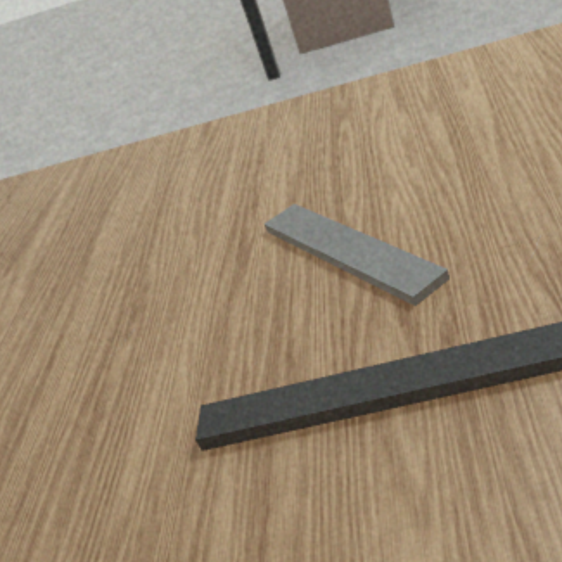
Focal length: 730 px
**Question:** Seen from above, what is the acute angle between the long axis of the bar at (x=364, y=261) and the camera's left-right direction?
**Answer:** 54 deg

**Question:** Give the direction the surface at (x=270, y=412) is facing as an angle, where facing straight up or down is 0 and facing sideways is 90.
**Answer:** 1 deg

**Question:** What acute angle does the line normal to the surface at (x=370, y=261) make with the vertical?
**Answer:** 0 deg

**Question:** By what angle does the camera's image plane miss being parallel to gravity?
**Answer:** 34 deg

